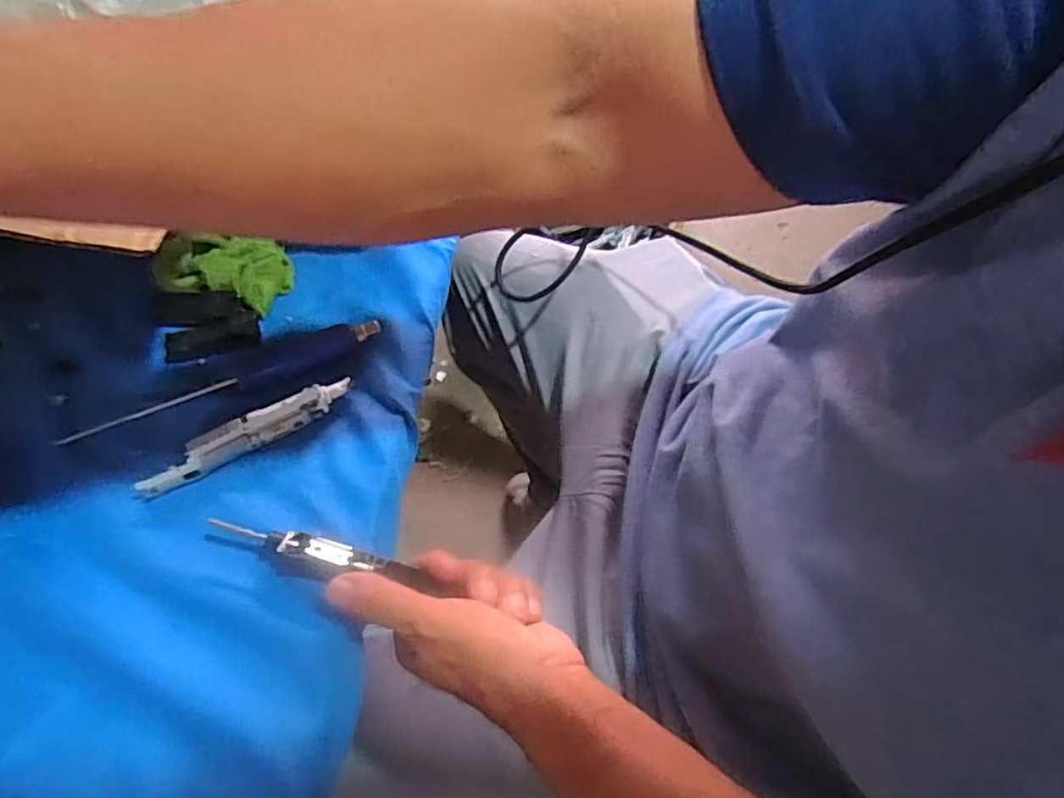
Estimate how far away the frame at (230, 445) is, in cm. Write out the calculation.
Endpoints: (134, 488), (352, 384)
True size: about 14.3 cm
Size in the image = sqrt((352 - 134)^2 + (488 - 384)^2) = 242 px
Focal length: about 650 px
Distance from the camera = focal length * true size / size in the image = 650 * 14.3 / 242 = 38.4 cm
